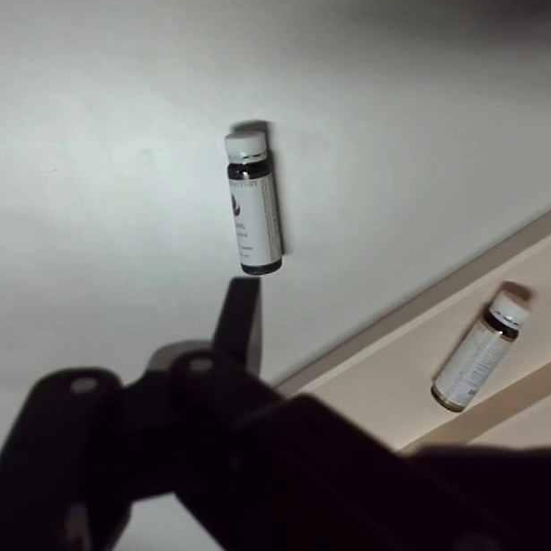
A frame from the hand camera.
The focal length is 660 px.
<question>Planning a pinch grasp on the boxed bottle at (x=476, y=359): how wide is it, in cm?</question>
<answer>2.5</answer>
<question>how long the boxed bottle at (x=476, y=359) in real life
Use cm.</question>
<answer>8.5</answer>
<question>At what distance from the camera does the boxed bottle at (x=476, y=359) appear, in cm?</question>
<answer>38.6</answer>
